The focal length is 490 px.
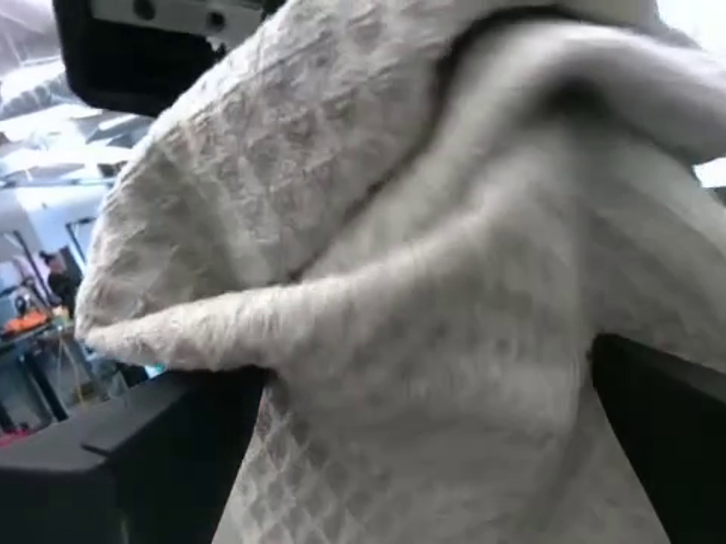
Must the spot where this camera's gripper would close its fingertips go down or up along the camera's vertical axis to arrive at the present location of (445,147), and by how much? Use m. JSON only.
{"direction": "up", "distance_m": 0.041}

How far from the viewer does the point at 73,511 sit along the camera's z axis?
0.165 feet

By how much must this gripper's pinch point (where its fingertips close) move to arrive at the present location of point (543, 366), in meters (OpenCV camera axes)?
(0.016, -0.003, -0.024)

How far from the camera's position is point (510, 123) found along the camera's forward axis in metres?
0.078

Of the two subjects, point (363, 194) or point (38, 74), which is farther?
point (38, 74)

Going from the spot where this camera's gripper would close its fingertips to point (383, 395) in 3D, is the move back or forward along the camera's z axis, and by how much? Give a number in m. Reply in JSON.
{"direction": "back", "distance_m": 0.026}

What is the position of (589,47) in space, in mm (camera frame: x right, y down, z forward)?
(36, -35, 75)

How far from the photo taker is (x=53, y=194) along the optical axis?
16.392 ft

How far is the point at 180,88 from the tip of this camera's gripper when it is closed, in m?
0.129

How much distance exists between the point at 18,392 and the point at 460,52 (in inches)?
180.50

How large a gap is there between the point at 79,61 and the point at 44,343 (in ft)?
14.976

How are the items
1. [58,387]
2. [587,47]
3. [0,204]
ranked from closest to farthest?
[587,47] → [58,387] → [0,204]

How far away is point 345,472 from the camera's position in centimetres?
9.2

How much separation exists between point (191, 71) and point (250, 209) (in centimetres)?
10.5

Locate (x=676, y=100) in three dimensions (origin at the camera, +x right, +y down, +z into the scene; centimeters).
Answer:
(5.0, -2.7, 7.5)

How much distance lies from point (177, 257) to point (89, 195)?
5.883 meters

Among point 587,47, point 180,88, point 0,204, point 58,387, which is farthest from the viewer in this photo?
point 0,204

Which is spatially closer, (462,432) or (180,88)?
(462,432)

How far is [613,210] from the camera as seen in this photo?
0.081 meters

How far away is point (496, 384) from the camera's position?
0.082 metres

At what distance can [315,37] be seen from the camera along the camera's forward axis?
82 mm

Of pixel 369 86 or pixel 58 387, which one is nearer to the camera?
pixel 369 86

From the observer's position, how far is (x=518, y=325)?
0.083 m

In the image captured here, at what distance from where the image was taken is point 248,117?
0.087 meters

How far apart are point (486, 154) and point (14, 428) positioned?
177.51 inches

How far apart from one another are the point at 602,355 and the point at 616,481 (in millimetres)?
24

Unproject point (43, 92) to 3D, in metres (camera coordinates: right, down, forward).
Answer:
(-2.758, -1.548, 4.371)
